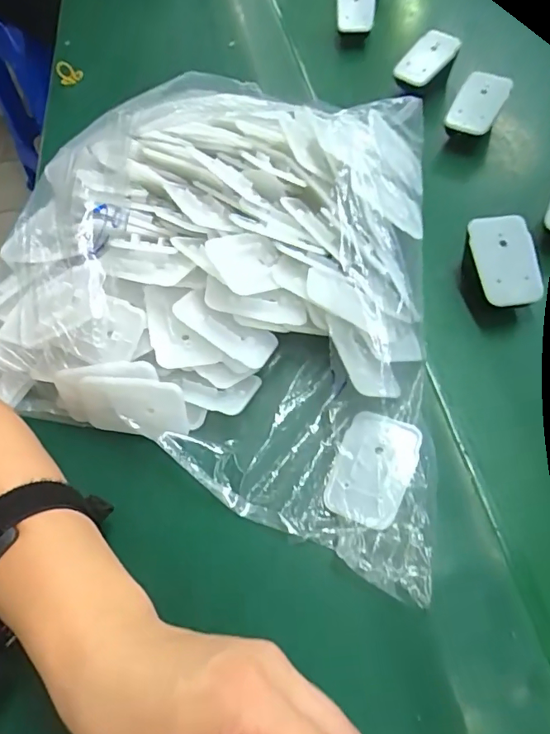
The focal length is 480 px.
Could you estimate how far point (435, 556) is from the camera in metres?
0.261

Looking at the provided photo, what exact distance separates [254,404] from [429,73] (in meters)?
0.386

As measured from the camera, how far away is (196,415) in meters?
0.317

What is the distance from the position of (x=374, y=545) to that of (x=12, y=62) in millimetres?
1286

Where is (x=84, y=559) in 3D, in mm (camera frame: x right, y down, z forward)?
(-91, 92, 232)

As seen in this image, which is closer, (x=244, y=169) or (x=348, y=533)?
(x=348, y=533)

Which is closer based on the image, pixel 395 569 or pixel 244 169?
pixel 395 569

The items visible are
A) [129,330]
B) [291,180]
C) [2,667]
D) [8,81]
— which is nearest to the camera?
[2,667]

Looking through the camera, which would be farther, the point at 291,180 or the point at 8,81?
the point at 8,81

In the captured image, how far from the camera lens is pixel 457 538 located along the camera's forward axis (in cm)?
26.6

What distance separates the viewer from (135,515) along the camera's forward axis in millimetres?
304

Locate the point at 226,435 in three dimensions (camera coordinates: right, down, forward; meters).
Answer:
(-0.031, 0.044, 0.314)

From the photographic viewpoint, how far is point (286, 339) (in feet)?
1.099

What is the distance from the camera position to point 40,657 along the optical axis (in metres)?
0.198

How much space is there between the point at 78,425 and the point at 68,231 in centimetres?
14.3

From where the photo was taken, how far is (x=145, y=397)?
0.302 m

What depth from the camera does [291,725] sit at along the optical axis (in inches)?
6.79

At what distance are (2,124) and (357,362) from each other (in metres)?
1.658

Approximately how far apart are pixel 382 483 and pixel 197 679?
5.87 inches

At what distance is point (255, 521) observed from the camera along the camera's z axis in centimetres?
28.6

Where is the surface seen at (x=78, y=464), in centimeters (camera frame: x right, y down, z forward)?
(-13.1, 6.5, 32.4)

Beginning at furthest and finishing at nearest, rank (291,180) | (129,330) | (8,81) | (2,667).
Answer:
(8,81), (291,180), (129,330), (2,667)

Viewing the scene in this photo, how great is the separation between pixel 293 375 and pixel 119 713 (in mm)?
202
